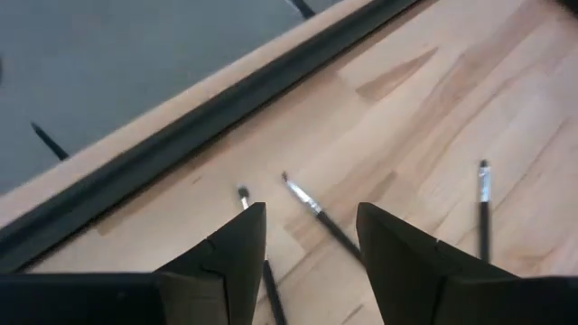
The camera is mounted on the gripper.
measured depth of point column 367, row 227: 3.8 inches
point column 332, row 51 z-depth: 9.3 inches
estimated 3D distance, point column 326, row 190 to point column 64, row 256: 6.2 inches
depth to point column 489, row 193: 8.9 inches
point column 368, row 143 depth from viewpoint: 8.6 inches
point column 508, row 108 camera distance: 10.2 inches
